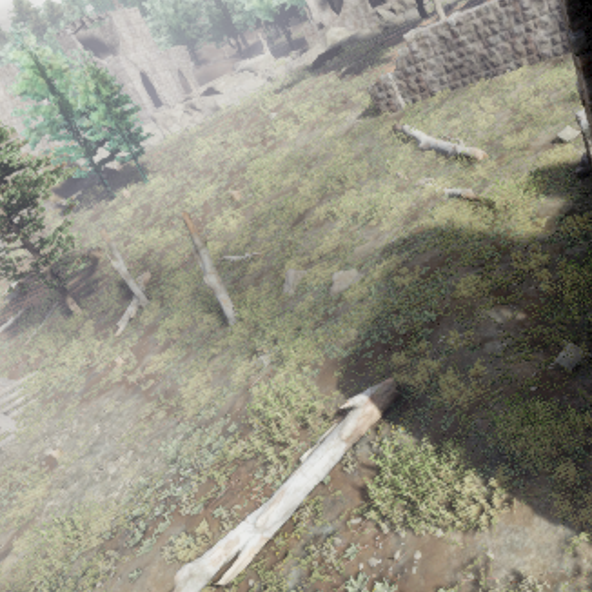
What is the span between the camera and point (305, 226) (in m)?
21.5

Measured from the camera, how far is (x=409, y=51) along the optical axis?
24.0 m

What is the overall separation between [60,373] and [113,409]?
17.0 feet

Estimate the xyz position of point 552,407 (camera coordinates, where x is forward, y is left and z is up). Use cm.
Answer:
(883, -409, -176)

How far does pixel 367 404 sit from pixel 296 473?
1720 millimetres

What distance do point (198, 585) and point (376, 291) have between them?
277 inches

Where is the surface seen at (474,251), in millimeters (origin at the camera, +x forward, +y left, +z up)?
(13520, -4366, 1095)

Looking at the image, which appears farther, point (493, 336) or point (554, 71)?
point (554, 71)

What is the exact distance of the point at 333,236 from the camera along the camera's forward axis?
1948cm

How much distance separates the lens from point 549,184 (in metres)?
14.5

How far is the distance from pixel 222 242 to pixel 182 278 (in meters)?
2.63

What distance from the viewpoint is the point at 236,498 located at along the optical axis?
11.2m

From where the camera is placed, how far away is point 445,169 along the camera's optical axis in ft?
61.4

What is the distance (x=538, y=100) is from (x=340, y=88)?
16239mm

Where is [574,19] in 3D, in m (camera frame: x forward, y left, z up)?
(7.04, -3.73, 3.72)

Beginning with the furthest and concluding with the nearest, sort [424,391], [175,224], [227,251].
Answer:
1. [175,224]
2. [227,251]
3. [424,391]

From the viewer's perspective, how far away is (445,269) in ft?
44.3

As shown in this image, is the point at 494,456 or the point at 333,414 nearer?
the point at 494,456

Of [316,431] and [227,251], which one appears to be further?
[227,251]

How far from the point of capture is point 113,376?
67.3 ft

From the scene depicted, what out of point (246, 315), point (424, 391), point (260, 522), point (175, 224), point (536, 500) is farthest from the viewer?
point (175, 224)

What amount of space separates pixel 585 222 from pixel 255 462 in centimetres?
879

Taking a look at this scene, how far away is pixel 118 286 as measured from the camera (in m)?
27.4
